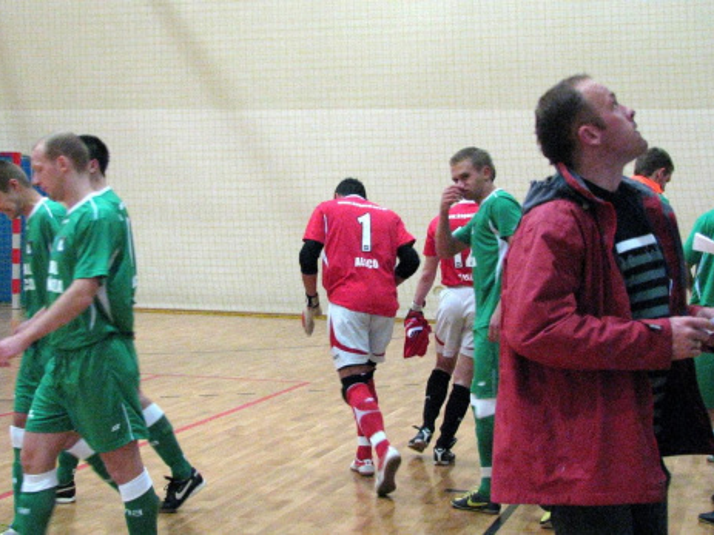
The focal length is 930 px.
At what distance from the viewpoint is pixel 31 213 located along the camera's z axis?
14.9 ft

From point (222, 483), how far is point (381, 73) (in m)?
8.93

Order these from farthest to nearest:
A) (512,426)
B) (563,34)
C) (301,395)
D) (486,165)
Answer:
1. (563,34)
2. (301,395)
3. (486,165)
4. (512,426)

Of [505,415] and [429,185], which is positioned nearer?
[505,415]

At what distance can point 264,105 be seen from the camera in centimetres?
1402

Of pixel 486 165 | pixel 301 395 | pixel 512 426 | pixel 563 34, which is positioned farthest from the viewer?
pixel 563 34

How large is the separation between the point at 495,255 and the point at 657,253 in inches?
102

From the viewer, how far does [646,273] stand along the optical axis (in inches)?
88.2

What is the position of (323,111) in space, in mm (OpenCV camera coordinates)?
(-500, -2298, 13713)

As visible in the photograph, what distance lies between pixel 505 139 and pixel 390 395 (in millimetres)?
5832

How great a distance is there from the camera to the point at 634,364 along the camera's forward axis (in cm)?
205

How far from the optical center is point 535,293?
6.77 ft

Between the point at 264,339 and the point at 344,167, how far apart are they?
3.29 metres

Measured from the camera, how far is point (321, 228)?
594 cm

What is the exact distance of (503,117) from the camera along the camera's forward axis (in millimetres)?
13008

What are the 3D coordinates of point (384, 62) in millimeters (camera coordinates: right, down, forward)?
(402, -2962, 13409)

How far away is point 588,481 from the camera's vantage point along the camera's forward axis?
2.07 metres

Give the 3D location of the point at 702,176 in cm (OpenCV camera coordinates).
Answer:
(462, -122, 1235)

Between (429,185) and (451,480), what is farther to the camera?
(429,185)

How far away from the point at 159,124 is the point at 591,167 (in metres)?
12.8

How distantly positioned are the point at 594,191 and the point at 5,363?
7.89 feet

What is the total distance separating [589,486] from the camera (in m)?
2.08

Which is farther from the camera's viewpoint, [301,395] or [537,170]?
[537,170]
